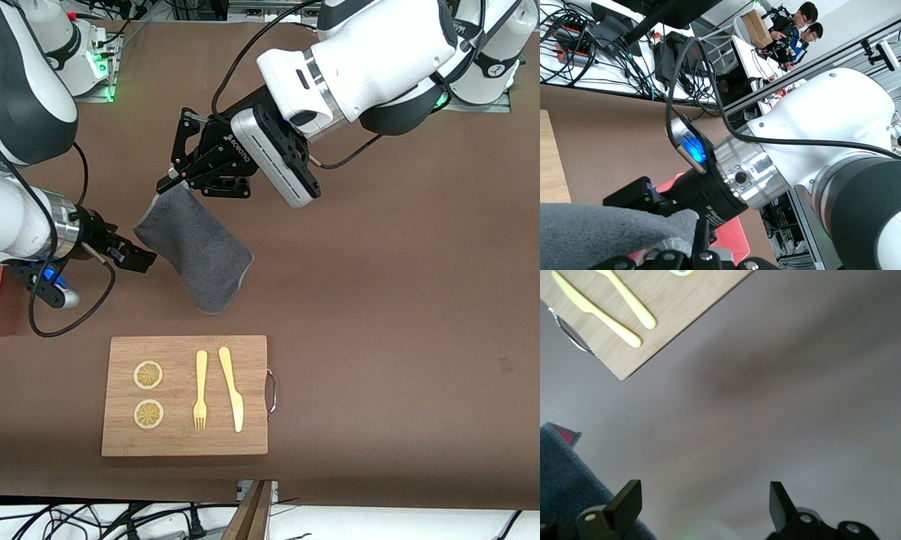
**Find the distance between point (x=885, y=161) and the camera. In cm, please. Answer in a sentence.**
The distance from the camera to point (x=885, y=161) is 23.3 cm.

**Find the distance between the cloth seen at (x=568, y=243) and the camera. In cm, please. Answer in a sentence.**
The distance from the camera to the cloth seen at (x=568, y=243) is 13.5 cm.

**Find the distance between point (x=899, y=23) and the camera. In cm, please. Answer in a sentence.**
The distance from the camera to point (x=899, y=23) is 104.9 cm.

